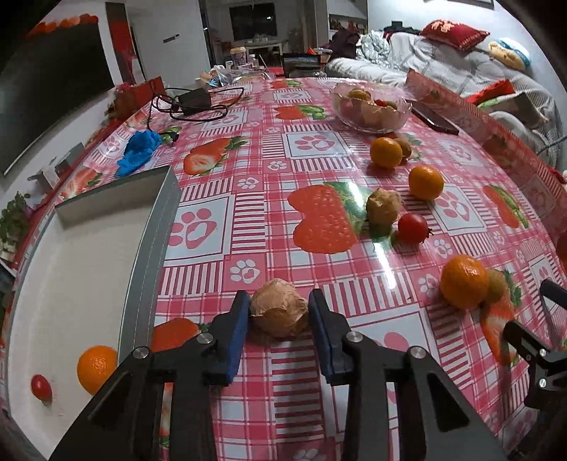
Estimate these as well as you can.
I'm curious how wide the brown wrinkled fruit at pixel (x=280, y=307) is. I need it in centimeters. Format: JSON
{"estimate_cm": 3.2}
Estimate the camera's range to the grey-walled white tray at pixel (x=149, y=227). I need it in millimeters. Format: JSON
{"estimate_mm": 132}
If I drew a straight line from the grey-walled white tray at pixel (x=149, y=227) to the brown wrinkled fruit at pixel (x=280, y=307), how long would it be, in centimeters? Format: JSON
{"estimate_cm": 10.4}
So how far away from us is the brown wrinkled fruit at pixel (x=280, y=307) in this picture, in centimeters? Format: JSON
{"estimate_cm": 10.2}
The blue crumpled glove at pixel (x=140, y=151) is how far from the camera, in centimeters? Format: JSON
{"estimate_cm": 27.0}
